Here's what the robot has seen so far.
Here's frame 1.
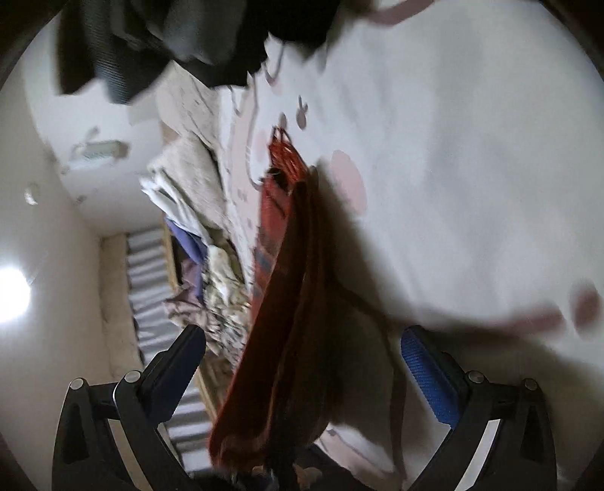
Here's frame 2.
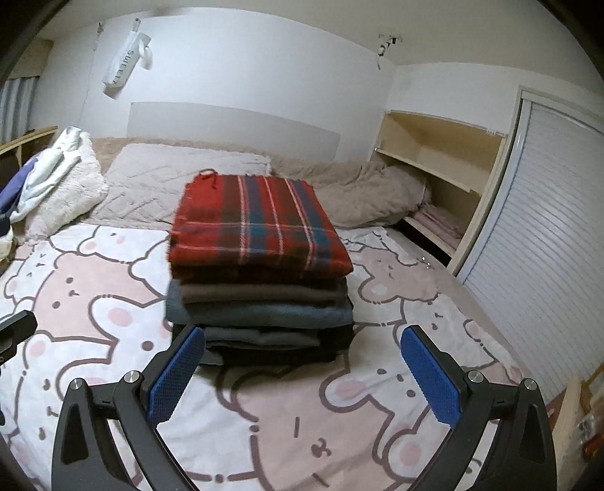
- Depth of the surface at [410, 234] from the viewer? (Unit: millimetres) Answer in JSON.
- {"value_mm": 1033}
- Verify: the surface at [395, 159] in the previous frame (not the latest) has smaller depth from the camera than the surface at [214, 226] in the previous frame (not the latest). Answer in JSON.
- {"value": true}
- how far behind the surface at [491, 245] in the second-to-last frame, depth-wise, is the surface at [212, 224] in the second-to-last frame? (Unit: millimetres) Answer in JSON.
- {"value_mm": 745}
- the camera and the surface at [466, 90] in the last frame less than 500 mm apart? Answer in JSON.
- {"value": false}
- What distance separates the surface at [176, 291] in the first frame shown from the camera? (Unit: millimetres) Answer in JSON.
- {"value_mm": 879}
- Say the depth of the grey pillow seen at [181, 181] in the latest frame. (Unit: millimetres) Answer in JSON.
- {"value_mm": 682}
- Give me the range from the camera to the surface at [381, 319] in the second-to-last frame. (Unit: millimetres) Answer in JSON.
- {"value_mm": 139}
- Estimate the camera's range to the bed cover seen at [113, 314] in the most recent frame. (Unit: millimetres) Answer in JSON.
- {"value_mm": 348}
